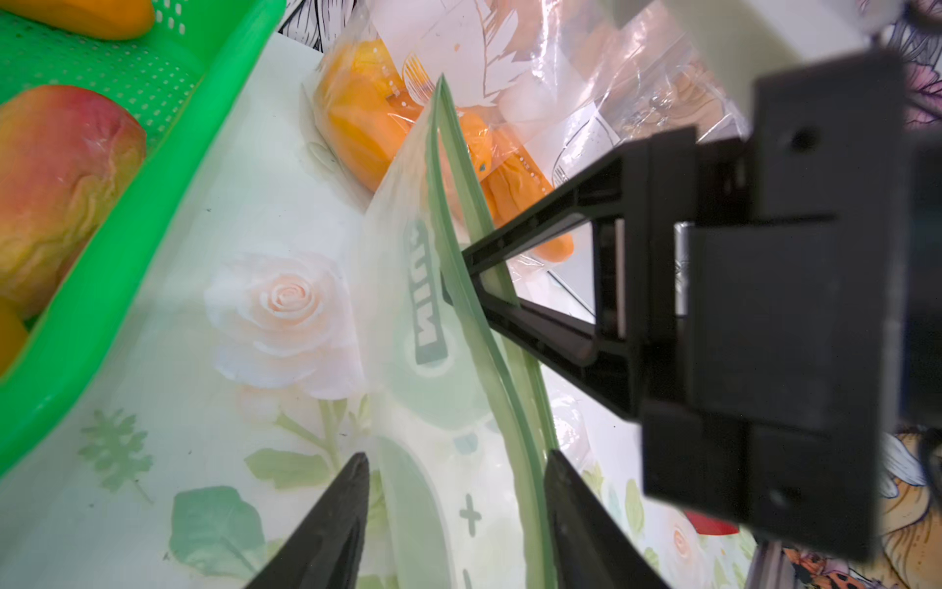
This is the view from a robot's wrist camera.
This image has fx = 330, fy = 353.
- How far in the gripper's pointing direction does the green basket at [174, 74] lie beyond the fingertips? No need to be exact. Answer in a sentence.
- Projected onto the approach axis, the distance from the fingertips to the green basket at [174, 74] comes to 24 cm.
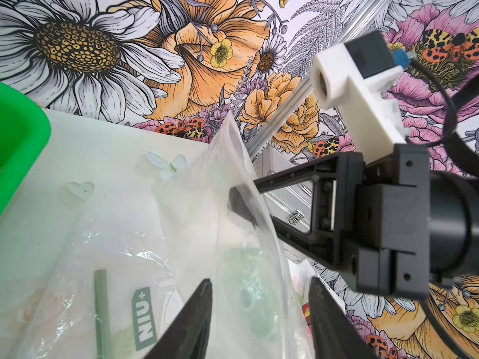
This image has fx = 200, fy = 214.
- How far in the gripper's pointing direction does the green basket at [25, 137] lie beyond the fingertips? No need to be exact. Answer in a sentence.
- Projected onto the approach axis, the distance from the fingertips to the green basket at [25, 137] comes to 16 cm.
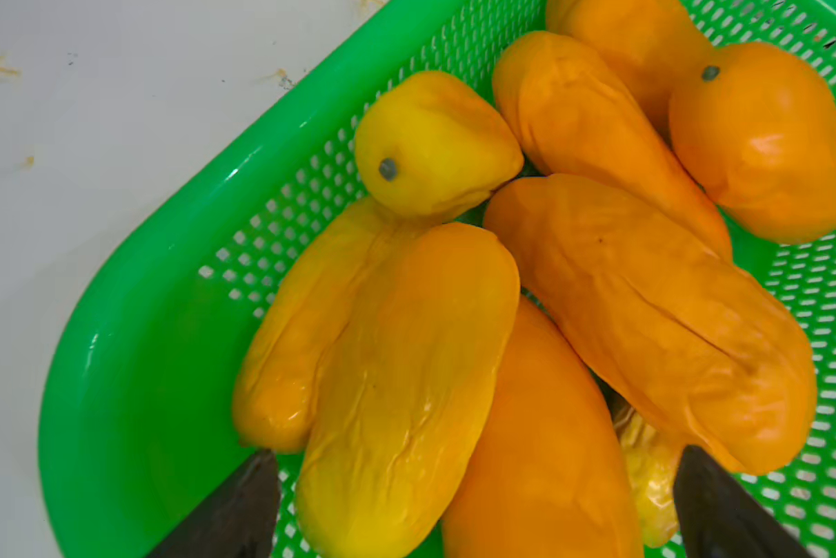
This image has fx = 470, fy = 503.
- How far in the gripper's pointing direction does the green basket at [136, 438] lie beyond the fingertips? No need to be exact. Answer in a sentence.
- Projected onto the approach axis, the distance from the fingertips to the green basket at [136, 438] comes to 3 cm.
